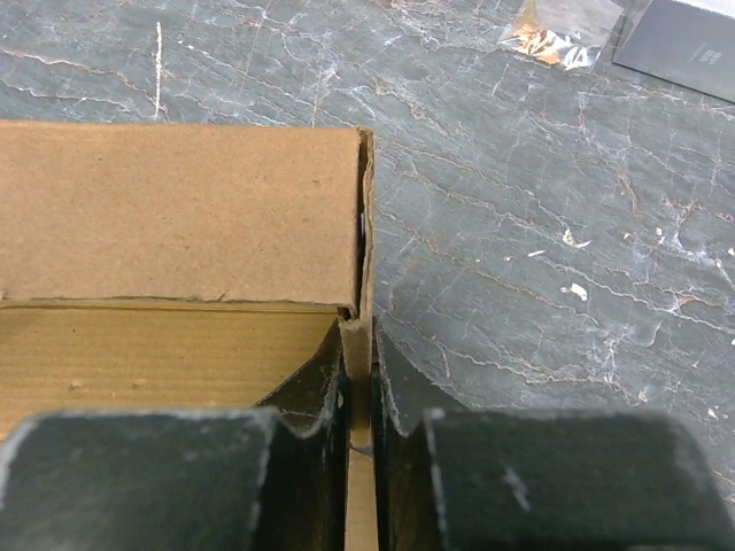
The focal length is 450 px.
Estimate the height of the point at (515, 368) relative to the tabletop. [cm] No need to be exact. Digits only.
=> 0
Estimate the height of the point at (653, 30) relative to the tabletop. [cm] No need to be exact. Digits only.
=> 2
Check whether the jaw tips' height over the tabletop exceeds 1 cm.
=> yep
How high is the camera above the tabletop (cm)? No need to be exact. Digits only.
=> 17
